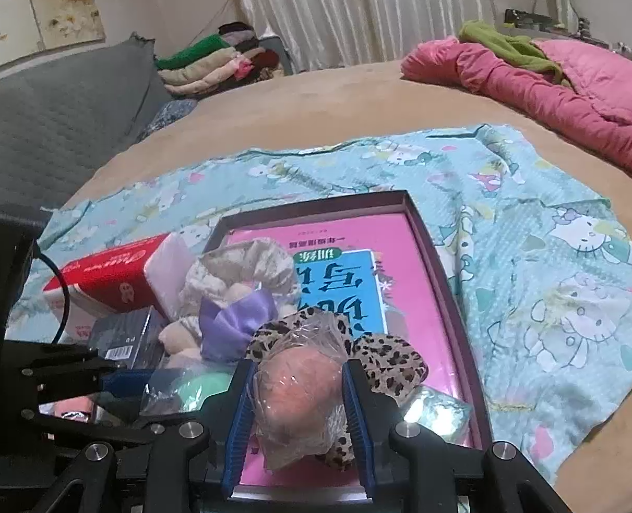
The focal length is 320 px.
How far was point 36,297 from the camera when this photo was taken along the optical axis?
39.9 centimetres

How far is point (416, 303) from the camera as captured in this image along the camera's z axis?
0.859 ft

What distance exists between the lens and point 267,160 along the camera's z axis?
23.29 inches

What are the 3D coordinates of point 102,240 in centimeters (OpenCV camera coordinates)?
(-39.8, -3.8, 50.9)

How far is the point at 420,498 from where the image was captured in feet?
0.166

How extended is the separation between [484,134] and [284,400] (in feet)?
1.879

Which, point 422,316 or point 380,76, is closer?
point 422,316

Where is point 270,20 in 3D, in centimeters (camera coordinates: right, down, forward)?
(-35.4, -199.5, 215.1)

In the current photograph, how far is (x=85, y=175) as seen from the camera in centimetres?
94.6

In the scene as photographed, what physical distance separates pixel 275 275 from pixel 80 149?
1189 millimetres

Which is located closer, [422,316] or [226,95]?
[422,316]

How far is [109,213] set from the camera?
61.0 cm

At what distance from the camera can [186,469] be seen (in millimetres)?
59

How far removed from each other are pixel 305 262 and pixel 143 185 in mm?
546

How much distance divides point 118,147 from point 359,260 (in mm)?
1320

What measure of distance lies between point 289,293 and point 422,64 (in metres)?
1.020

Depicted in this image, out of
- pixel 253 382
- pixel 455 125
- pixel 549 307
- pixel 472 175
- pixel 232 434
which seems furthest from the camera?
pixel 455 125

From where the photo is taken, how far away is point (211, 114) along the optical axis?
1.159 metres

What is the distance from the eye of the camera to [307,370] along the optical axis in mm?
114

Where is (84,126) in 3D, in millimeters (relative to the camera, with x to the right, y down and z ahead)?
(-910, -548, 966)

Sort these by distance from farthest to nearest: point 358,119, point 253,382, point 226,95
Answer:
point 226,95 → point 358,119 → point 253,382

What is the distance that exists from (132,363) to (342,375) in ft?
0.539

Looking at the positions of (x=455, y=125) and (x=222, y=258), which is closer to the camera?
(x=222, y=258)
